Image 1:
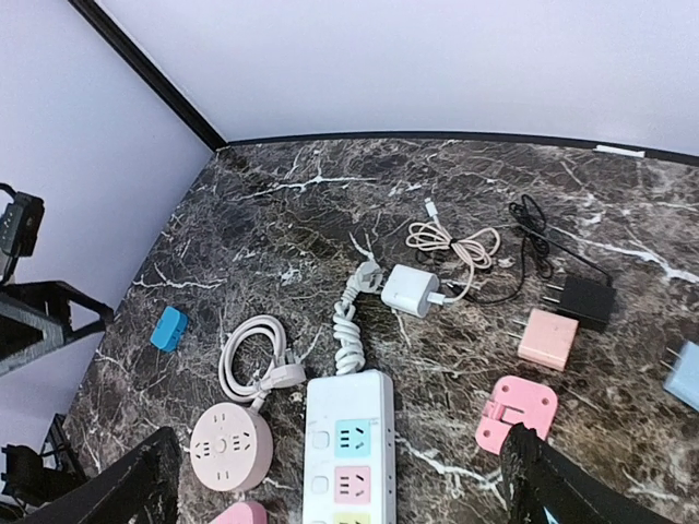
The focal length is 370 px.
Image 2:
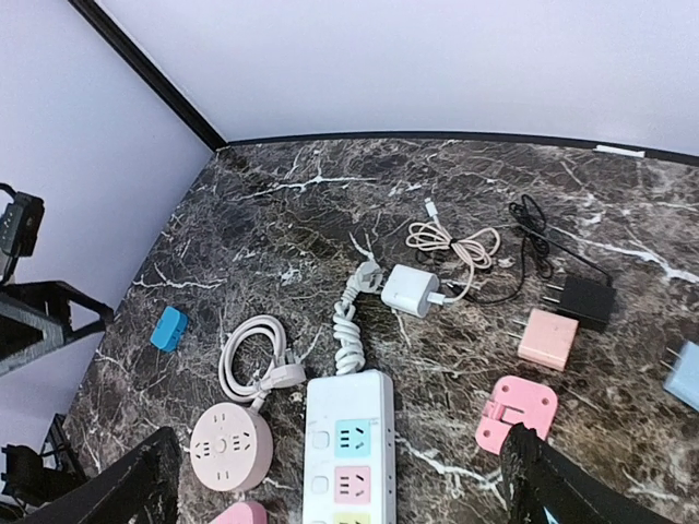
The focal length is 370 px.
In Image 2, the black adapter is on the right.
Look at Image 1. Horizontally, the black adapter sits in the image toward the right.
